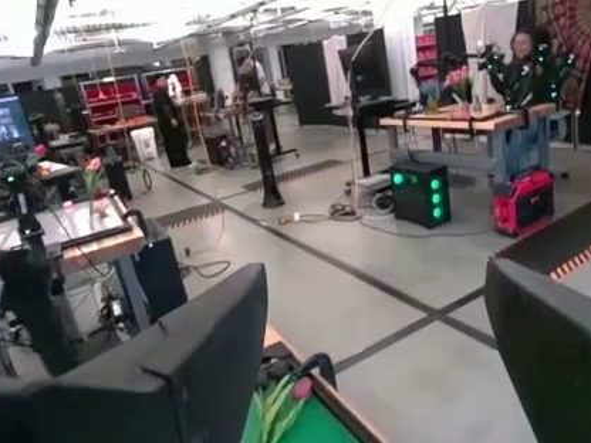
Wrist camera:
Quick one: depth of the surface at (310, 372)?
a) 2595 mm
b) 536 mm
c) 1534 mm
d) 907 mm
d
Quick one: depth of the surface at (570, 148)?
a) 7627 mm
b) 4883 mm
b
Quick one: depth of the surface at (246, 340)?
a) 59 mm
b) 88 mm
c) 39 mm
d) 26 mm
b
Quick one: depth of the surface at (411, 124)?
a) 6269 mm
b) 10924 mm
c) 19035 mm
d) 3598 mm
d
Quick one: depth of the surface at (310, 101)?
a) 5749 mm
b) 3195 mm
a
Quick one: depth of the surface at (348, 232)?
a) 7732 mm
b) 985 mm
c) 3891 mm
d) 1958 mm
c
